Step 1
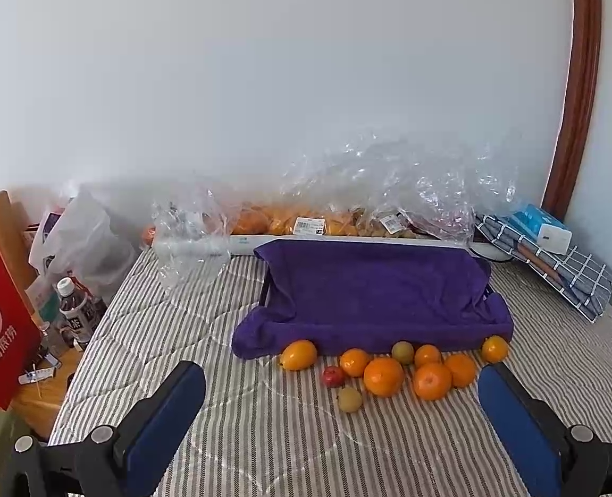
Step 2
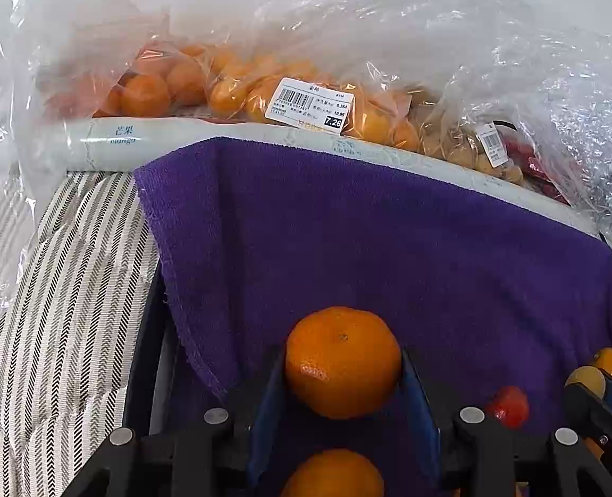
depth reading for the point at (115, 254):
6 in
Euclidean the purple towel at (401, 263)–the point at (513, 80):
9 in
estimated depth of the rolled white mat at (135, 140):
6 in
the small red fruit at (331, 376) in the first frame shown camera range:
13 in
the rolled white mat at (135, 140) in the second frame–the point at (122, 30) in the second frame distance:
4 in
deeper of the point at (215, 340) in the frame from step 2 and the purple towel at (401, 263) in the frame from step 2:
the purple towel at (401, 263) in the frame from step 2
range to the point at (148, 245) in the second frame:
6 in
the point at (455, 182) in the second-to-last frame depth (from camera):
22 in
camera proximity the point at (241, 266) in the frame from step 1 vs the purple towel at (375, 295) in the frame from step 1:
the purple towel at (375, 295) in the frame from step 1
